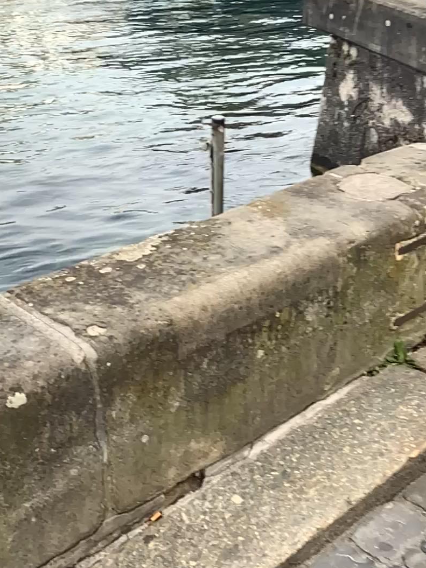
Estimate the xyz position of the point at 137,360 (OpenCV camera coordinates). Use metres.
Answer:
(-0.17, 0.17, 1.93)

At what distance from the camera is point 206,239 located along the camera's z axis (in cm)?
233

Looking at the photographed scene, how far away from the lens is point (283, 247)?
2.29m

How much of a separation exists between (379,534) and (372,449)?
0.86 feet

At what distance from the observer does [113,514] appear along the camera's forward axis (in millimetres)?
2091

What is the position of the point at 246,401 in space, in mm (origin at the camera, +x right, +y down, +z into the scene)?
(88, 305, 2232)

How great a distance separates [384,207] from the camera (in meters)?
2.56

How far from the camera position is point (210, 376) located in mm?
2081

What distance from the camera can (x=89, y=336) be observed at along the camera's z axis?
1.87m

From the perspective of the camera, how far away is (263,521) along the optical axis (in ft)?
6.88

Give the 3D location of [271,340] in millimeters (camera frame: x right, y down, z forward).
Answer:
(151, 147, 2226)

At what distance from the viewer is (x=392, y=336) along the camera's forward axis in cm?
258

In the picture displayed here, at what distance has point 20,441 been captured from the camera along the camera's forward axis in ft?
5.83
